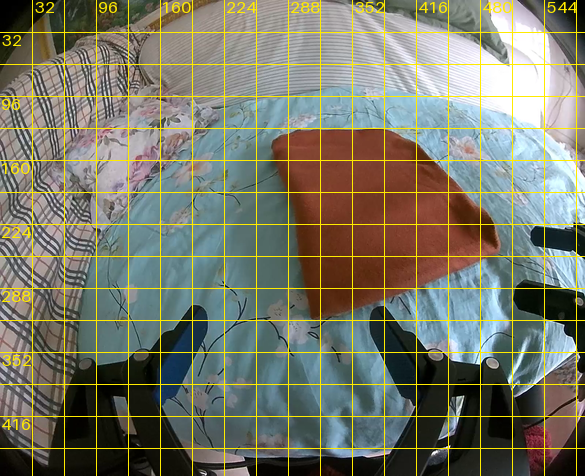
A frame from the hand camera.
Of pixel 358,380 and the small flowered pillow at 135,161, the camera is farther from the small flowered pillow at 135,161.
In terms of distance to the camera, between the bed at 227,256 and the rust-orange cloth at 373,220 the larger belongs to the bed.
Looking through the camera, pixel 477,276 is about 19.0 centimeters away.
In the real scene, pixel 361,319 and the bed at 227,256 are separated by 16.7 centimeters, point to point.
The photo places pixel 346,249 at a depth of 20.4 centimeters.
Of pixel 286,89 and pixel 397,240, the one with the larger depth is pixel 286,89.
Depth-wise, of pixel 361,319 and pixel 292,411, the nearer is pixel 292,411.
